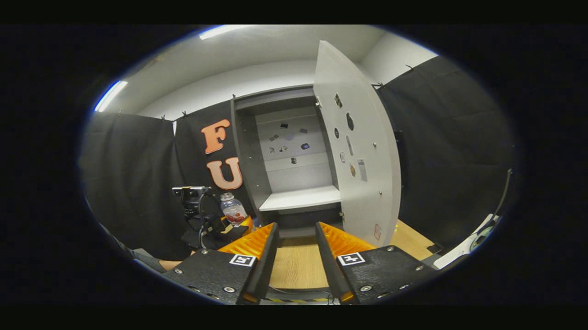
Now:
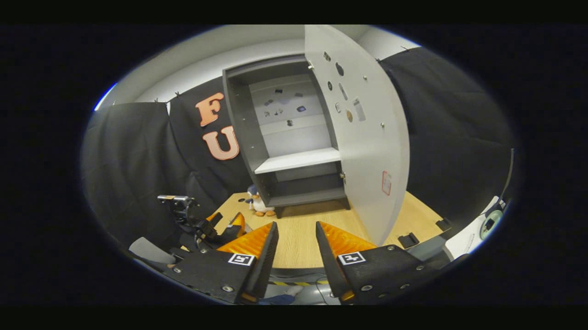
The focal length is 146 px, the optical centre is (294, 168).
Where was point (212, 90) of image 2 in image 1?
[219, 116]
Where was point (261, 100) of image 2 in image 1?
[267, 135]
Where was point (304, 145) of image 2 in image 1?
[306, 182]
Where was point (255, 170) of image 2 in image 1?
[259, 207]
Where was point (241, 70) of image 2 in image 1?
[249, 102]
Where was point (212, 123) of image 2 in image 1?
[217, 152]
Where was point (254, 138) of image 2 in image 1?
[258, 176]
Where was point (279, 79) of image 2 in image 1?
[286, 112]
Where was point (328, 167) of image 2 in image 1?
[328, 206]
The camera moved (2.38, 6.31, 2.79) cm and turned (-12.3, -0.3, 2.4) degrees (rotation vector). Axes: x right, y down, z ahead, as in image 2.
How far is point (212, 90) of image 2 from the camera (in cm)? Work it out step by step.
Match in image 1: (219, 116)
Lens distortion: too large to triangulate
Estimated depth ~ 99.8 cm
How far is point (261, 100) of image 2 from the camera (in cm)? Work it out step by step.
Match in image 1: (267, 135)
Lens distortion: too large to triangulate
Estimated depth ~ 84.2 cm
